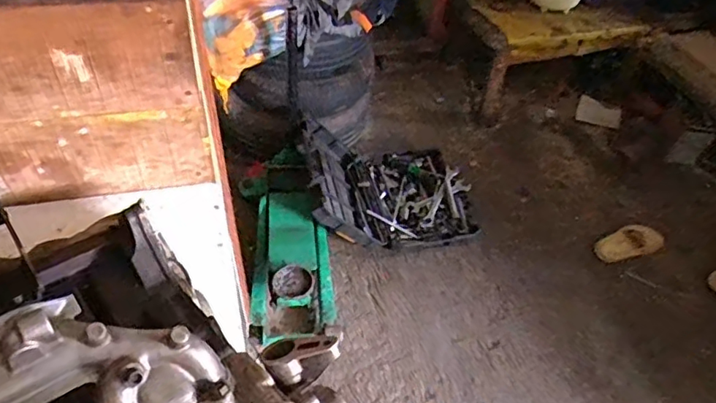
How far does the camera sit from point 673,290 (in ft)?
5.765

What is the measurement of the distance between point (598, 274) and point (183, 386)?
1.650 m

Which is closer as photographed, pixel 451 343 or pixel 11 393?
pixel 11 393

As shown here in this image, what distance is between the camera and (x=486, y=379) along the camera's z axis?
4.891ft

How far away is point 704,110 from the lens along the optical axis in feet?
6.271

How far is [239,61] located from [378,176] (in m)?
0.606

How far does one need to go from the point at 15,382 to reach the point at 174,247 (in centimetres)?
46.4

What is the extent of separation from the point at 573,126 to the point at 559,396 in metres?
1.109

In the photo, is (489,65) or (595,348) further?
(489,65)

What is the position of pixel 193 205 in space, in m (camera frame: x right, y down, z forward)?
(-0.279, 0.007, 0.934)

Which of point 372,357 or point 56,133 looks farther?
point 372,357

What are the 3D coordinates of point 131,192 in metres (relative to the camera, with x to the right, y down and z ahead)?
(-0.386, -0.016, 0.938)

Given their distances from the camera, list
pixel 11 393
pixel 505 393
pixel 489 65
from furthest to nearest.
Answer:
pixel 489 65, pixel 505 393, pixel 11 393

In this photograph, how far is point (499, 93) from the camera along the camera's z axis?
216.2 centimetres

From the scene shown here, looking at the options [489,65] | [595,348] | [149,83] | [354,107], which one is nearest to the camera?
[149,83]

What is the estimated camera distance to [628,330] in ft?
5.490

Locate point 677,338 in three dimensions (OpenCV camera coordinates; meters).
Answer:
(0.934, 0.400, 1.612)

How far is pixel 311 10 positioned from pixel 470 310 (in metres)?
0.987

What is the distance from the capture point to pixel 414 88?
2.128 metres

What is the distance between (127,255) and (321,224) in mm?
968

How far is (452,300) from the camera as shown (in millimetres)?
1643

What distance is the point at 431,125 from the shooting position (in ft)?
6.999

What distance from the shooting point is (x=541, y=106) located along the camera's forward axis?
2222mm
